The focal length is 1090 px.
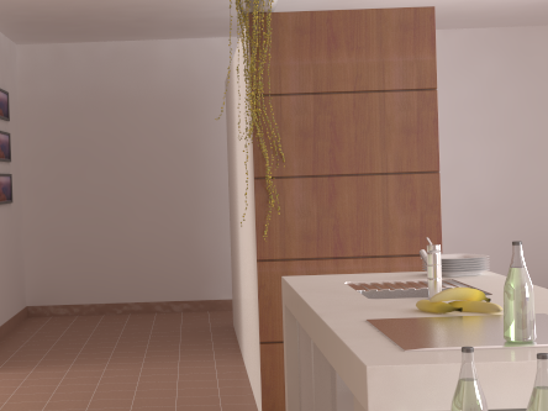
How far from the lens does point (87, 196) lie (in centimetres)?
993

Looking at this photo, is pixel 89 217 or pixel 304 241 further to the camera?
pixel 89 217

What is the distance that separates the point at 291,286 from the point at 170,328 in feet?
16.3

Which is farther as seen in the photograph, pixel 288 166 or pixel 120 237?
pixel 120 237

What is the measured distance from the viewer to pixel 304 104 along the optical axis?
5328mm

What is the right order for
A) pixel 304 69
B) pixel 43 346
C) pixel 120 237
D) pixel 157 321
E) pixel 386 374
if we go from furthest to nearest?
1. pixel 120 237
2. pixel 157 321
3. pixel 43 346
4. pixel 304 69
5. pixel 386 374

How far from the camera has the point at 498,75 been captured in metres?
10.2

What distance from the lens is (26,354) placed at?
7678 millimetres

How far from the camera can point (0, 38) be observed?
899cm

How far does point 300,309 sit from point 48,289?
6590 millimetres

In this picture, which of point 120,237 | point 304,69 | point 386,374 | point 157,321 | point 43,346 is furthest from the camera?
point 120,237

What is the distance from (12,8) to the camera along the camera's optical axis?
781 cm

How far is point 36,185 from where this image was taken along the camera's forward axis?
32.4 ft

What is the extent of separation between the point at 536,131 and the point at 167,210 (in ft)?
11.3

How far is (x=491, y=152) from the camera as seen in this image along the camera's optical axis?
10197 mm

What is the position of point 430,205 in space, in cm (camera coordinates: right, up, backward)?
(75, 0, -539)

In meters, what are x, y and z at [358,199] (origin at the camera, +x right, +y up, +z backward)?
(0.41, 0.03, -5.36)

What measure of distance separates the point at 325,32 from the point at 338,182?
0.72 metres

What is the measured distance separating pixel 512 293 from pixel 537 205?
25.9 ft

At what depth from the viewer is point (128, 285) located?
9979mm

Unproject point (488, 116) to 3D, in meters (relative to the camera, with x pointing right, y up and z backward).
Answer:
(1.94, 0.81, -10.19)

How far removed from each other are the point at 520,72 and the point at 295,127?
212 inches
